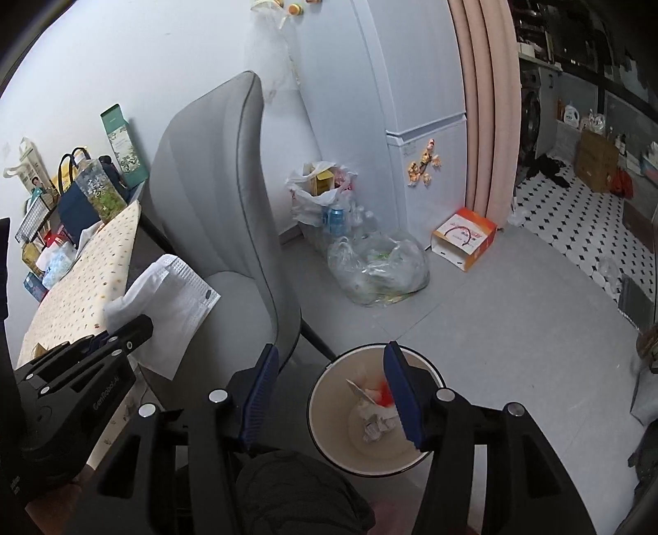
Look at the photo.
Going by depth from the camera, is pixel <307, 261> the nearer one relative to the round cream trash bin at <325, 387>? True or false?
False.
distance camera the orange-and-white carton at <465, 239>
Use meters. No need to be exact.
0.94
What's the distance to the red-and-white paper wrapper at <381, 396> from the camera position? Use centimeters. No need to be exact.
58
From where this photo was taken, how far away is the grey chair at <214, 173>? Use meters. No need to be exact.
0.46
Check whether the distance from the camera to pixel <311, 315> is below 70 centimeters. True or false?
False.
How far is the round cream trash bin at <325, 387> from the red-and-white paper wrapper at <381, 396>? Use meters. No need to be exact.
0.21
